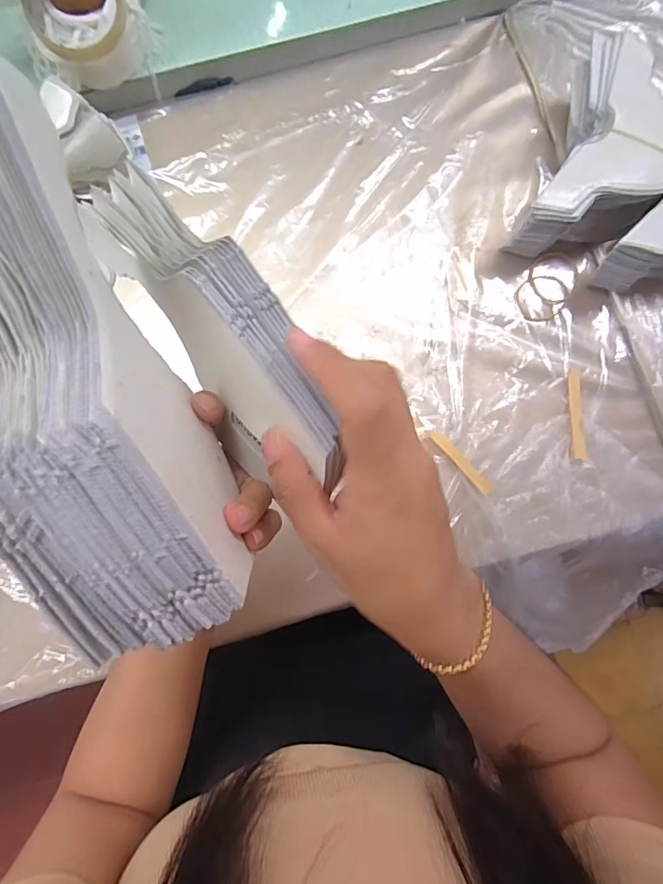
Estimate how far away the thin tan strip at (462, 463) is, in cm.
39.6
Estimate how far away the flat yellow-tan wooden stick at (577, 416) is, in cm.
39.8
